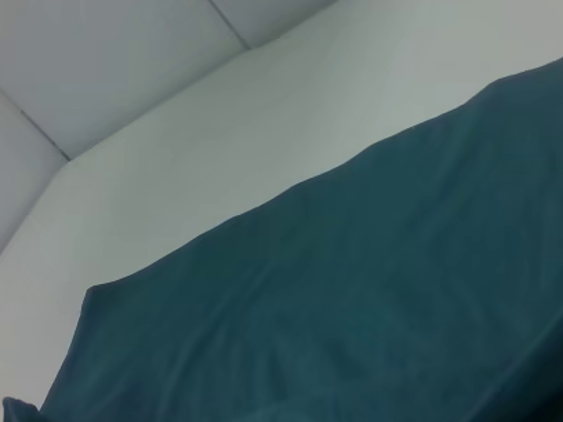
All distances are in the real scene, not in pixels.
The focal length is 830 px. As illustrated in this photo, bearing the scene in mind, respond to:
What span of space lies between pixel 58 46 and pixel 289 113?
45.6 cm

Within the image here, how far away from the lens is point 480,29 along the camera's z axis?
26.49 inches

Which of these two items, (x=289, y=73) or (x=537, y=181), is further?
(x=289, y=73)

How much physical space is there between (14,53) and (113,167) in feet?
0.777

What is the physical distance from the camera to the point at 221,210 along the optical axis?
2.454ft

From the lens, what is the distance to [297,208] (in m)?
0.651

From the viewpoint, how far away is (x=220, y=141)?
34.87 inches

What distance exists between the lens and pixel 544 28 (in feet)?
1.998

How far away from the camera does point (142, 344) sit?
657mm

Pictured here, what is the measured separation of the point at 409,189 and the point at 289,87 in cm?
33.3

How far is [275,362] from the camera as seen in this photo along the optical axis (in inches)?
20.52

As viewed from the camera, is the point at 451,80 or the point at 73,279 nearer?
the point at 451,80

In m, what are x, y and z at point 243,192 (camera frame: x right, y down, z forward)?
(-0.034, -0.017, 0.746)

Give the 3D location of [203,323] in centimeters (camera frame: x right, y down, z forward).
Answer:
(-5.8, 8.3, 61.7)

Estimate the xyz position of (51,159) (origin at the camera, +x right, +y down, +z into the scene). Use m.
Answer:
(-0.349, -0.079, 1.257)

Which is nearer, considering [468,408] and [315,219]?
[468,408]

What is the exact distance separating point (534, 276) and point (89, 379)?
387 mm

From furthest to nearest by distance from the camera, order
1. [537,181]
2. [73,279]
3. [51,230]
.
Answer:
[51,230]
[73,279]
[537,181]

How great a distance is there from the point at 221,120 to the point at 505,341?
57.7 cm

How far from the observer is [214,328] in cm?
60.1

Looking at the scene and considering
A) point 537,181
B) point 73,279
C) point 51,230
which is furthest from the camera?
point 51,230

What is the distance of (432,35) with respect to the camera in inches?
28.60

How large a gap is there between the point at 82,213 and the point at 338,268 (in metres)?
0.561
